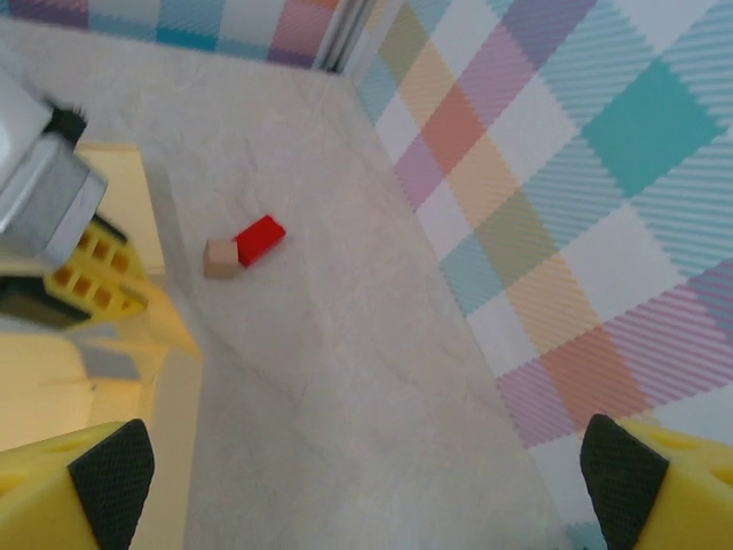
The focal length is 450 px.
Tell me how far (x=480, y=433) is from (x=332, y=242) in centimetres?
28.9

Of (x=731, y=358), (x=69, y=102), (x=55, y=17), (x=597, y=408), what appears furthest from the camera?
(x=55, y=17)

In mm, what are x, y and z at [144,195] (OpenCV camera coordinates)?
(-212, -80, 439)

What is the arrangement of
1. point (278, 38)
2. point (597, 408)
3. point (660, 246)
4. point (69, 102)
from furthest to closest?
point (278, 38) > point (69, 102) > point (597, 408) > point (660, 246)

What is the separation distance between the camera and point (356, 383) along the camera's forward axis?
0.484 meters

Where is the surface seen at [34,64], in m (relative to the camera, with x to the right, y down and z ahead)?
(-0.372, -0.242, 0.509)

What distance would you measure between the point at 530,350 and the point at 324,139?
1.343 feet

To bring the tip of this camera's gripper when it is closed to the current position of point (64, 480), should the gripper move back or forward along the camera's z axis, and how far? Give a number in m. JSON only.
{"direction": "back", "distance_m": 0.025}

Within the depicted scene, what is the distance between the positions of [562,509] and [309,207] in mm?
465

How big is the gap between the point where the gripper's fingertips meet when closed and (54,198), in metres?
0.129

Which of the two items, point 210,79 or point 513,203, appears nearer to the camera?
point 513,203

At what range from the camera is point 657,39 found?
1.251 feet

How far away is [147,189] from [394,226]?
32.3 centimetres

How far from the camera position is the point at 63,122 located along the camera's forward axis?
15.0 centimetres

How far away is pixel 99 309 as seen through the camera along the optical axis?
217 millimetres

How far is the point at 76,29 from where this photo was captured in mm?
616

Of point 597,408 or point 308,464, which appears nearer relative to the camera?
point 308,464

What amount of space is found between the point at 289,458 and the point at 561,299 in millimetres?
324

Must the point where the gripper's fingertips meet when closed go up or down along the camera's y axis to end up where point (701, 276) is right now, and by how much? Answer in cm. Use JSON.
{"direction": "up", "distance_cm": 3.5}

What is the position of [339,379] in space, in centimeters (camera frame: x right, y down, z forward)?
(-2.3, 10.9, 47.6)

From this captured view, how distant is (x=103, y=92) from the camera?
0.531 metres

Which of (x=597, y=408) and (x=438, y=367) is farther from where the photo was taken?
(x=438, y=367)

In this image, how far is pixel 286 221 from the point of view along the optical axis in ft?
1.819

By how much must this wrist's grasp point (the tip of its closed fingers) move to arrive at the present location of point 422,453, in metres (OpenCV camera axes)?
(0.063, 0.152, 0.382)

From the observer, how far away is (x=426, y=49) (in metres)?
0.619

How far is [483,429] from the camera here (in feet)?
1.725

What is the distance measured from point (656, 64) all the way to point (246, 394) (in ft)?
1.539
